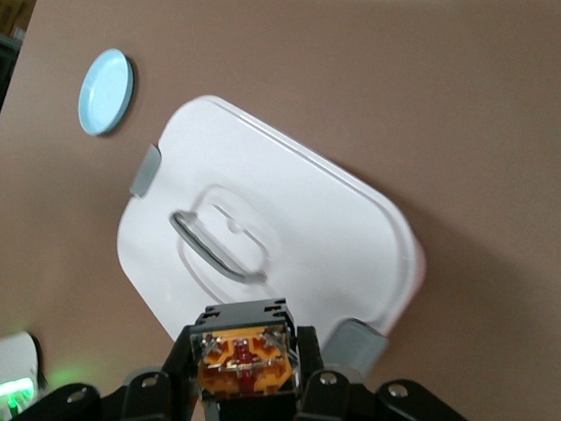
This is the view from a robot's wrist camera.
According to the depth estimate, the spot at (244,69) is 61.9 cm from the camera.
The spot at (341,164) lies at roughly 49.9 cm from the camera.
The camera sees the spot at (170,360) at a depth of 13.1 cm.
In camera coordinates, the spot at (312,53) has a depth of 54.7 cm.
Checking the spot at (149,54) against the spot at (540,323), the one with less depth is the spot at (540,323).
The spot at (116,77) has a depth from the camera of 82.1 cm.
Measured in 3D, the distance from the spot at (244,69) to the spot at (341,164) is 24.4 cm.
